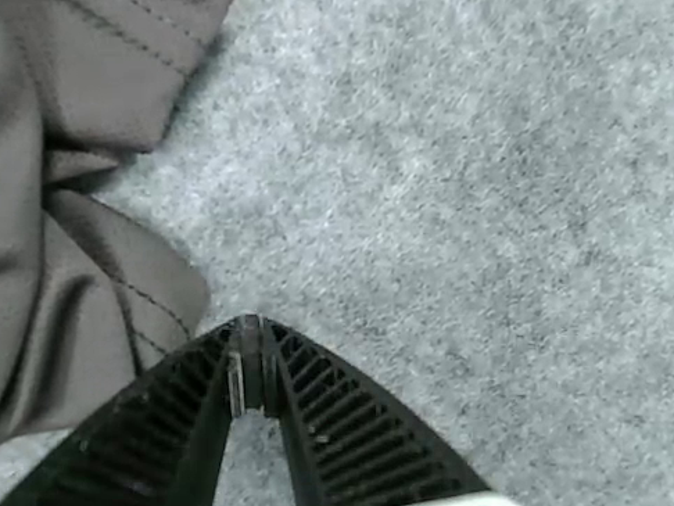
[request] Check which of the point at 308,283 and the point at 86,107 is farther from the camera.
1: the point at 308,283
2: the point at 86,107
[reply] 1
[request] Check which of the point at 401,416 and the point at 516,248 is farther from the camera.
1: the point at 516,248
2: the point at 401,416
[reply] 1
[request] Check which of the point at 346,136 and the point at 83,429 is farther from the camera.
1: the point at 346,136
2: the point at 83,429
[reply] 1
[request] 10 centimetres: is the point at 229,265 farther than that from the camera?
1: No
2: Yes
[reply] 2
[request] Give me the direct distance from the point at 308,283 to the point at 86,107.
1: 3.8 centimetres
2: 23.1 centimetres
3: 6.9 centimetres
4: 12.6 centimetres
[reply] 3
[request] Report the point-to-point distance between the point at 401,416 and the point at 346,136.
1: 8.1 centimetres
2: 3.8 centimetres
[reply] 1
